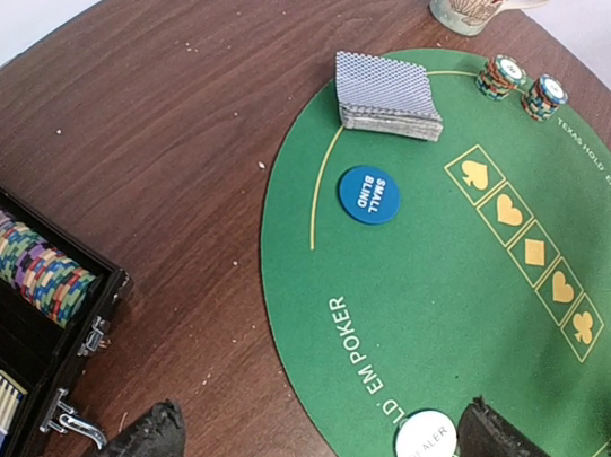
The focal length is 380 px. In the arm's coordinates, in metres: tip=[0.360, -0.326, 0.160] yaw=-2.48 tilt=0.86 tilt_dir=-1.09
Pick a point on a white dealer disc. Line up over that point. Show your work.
White dealer disc: at (426, 441)
Where the gripper would land: (279, 403)
Gap right in the picture ≈ 0.101 m
Gap up in the picture ≈ -0.031 m
Picture right, in the arm's axes = (cos(yaw), sin(yaw)) = (cos(-2.48), sin(-2.48)) = (-0.789, -0.614)
Picture up, in the arm's axes = (-sin(yaw), cos(yaw)) = (0.614, -0.789)
Move = gap right * picture right + gap up * picture up = 0.101 * (-0.789, -0.614) + (-0.031) * (0.614, -0.789) = (-0.099, -0.038) m
Goal = tip + move = (0.360, -0.326) + (-0.099, -0.038) = (0.261, -0.364) m
Distance to move = sqrt((-0.099)^2 + (-0.038)^2) = 0.106 m
Lined up before moving (within 0.02 m)? 0.106 >= 0.02, so no
